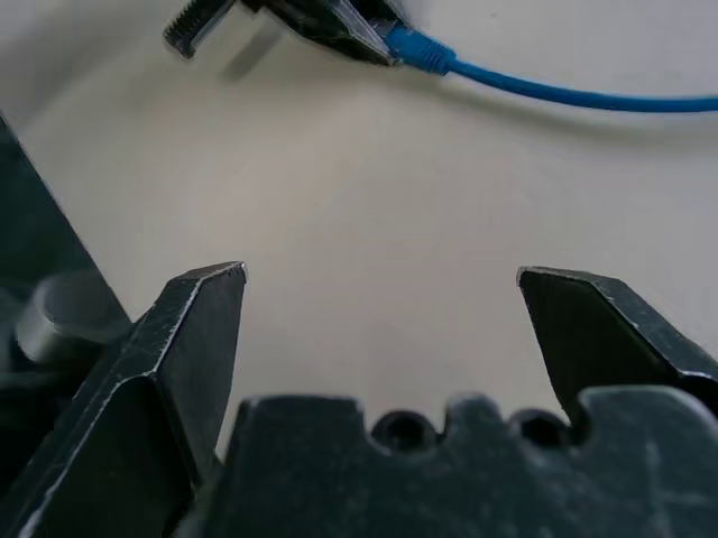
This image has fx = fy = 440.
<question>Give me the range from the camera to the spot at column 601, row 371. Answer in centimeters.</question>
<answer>approximately 7.3 cm</answer>
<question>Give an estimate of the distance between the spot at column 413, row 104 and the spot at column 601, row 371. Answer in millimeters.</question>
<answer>approximately 153 mm</answer>
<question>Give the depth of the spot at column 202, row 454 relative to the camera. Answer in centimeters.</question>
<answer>approximately 6.8 cm</answer>
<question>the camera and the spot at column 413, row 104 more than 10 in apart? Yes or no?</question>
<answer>no</answer>
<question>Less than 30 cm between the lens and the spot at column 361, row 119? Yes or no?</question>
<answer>yes</answer>
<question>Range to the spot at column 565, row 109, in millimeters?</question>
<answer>approximately 171 mm</answer>
